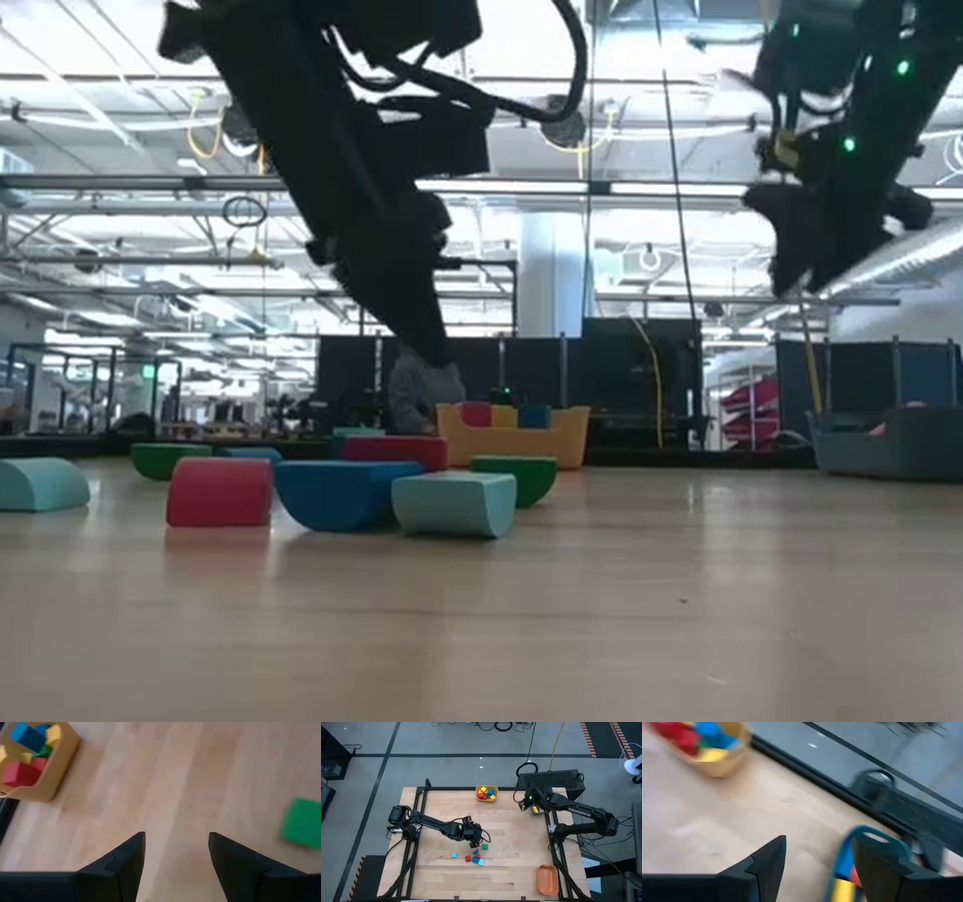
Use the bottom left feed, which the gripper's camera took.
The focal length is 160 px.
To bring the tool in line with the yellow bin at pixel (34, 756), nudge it left.
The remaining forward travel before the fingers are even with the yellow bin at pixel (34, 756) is 0.18m.
